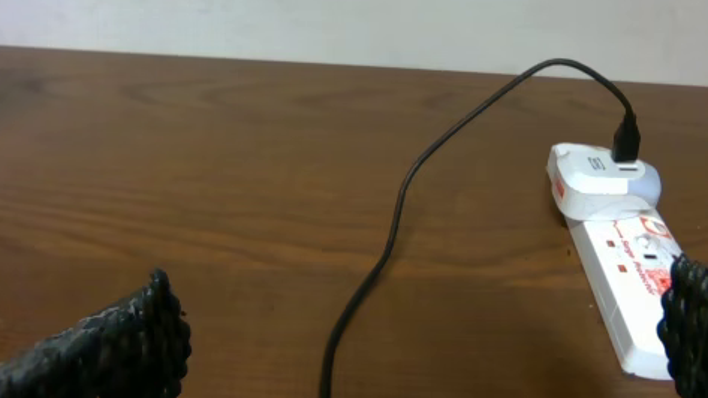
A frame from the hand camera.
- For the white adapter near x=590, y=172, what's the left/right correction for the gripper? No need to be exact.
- right: 0.12 meters
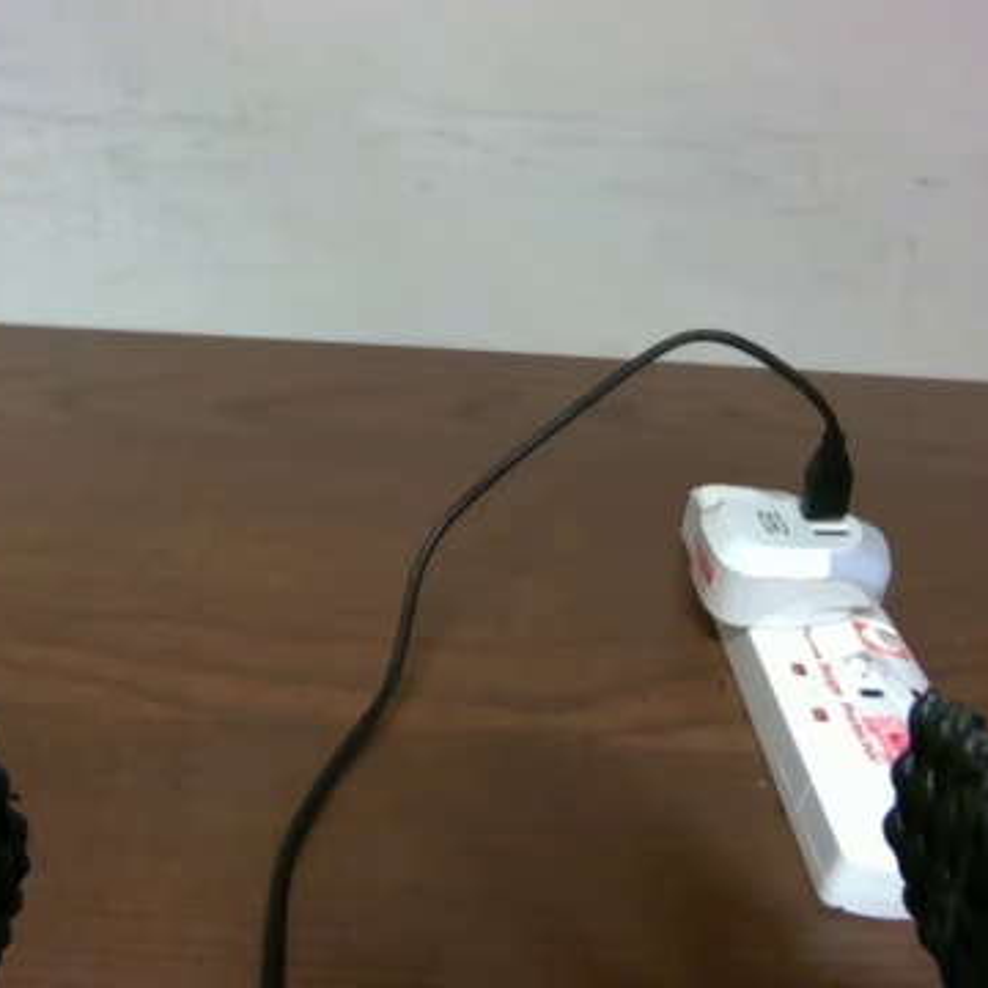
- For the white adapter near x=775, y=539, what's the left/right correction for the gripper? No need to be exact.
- right: 0.13 meters
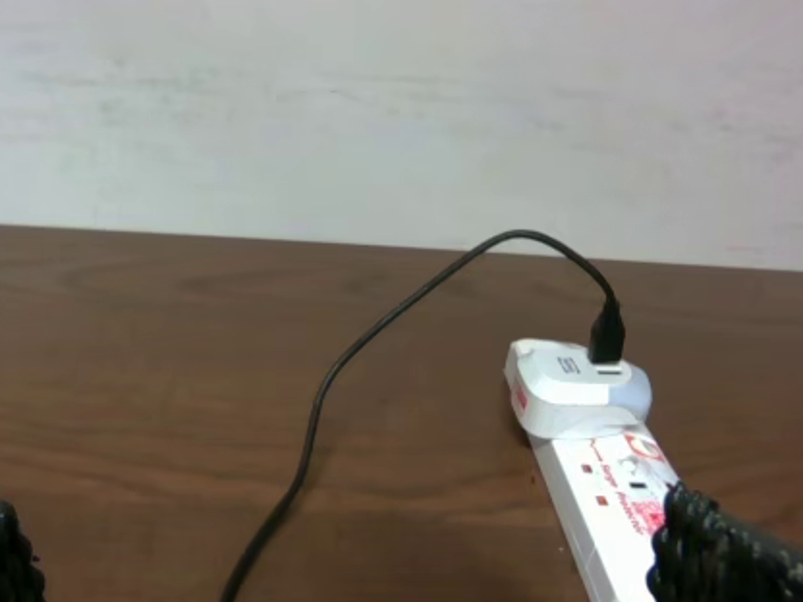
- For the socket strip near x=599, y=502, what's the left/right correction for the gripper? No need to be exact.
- right: 0.13 meters
